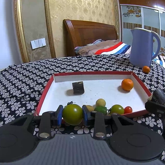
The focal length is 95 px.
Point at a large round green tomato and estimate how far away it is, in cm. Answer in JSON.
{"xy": [72, 114], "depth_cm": 13.0}
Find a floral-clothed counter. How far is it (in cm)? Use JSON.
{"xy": [10, 88], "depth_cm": 36.1}
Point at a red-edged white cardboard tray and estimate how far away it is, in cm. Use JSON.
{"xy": [98, 73], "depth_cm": 34.2}
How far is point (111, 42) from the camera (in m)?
1.514
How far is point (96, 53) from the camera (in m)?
1.016
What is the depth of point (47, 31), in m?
0.943
